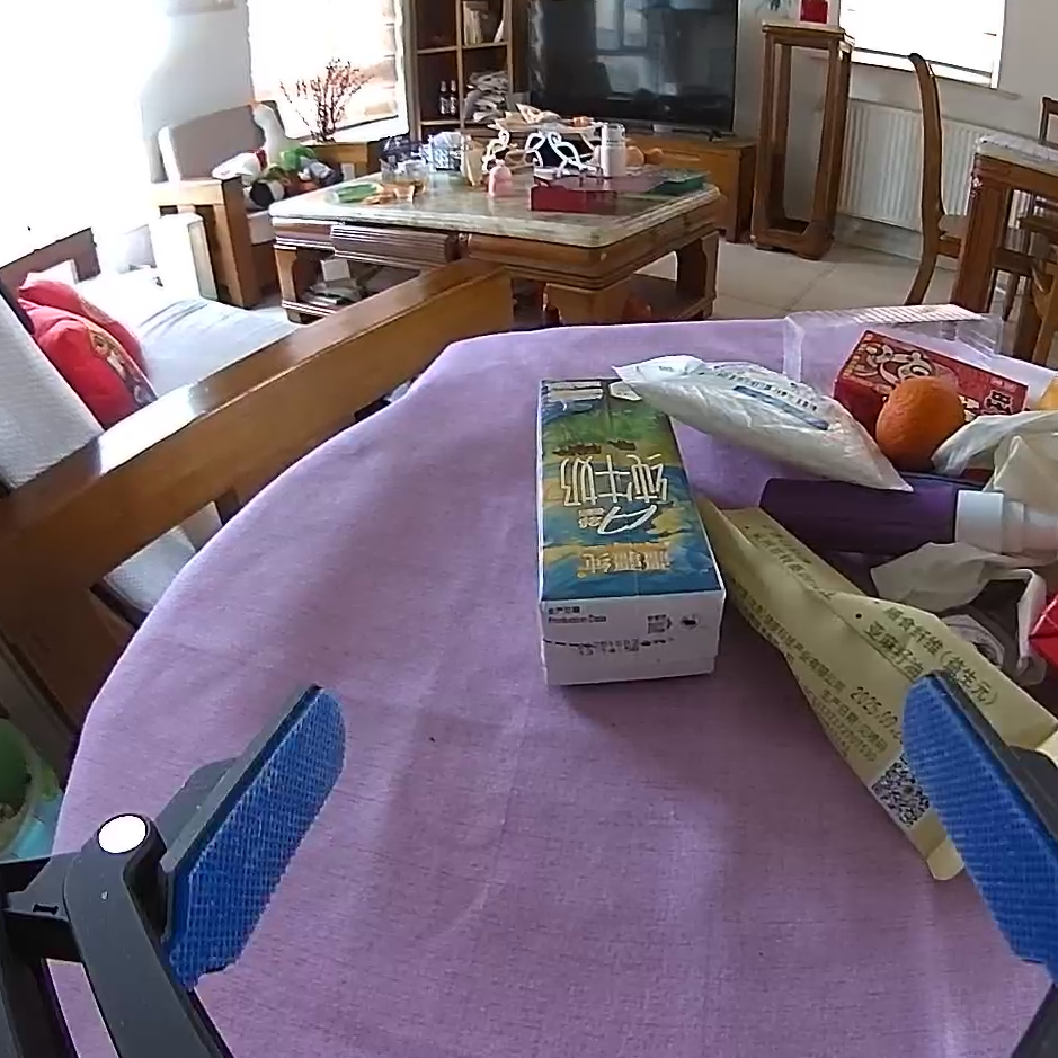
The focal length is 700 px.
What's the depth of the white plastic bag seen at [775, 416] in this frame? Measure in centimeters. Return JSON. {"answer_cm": 24.0}
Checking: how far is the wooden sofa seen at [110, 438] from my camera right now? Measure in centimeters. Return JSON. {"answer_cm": 64.5}
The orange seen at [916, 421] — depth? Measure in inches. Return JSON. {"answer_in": 9.4}
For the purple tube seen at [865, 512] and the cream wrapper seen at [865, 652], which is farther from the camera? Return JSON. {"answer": "purple tube"}
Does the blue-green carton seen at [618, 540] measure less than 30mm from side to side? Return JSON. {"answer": false}
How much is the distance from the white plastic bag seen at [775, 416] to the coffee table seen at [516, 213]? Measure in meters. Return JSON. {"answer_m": 1.759}
